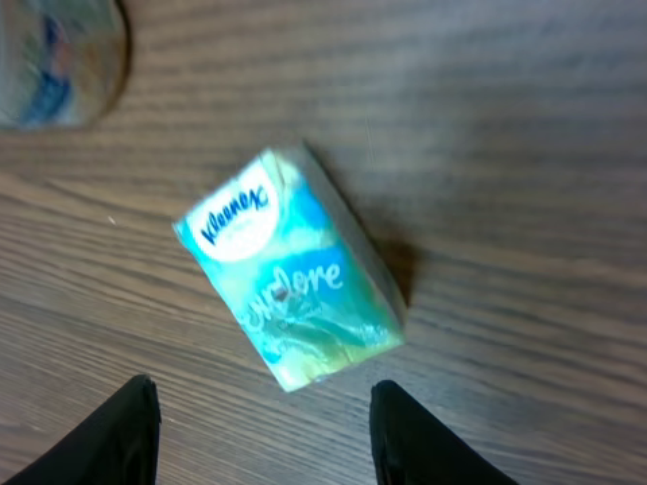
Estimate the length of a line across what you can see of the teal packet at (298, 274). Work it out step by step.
Physical span ≈ 7.3 cm
Edge pixels: (233, 179), (359, 362)
Apparent span = √((359 − 233)² + (362 − 179)²) = 222 px
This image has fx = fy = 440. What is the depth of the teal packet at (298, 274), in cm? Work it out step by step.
Depth = focal length × physical span ÷ apparent span = 440 × 7.3 ÷ 222 = 14.5 cm
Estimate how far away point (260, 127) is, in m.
0.162
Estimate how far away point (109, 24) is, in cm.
15.9
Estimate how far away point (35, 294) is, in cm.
23.6
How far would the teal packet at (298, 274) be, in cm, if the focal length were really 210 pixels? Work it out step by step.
Depth = focal length × physical span ÷ apparent span = 210 × 7.3 ÷ 222 = 6.9 cm
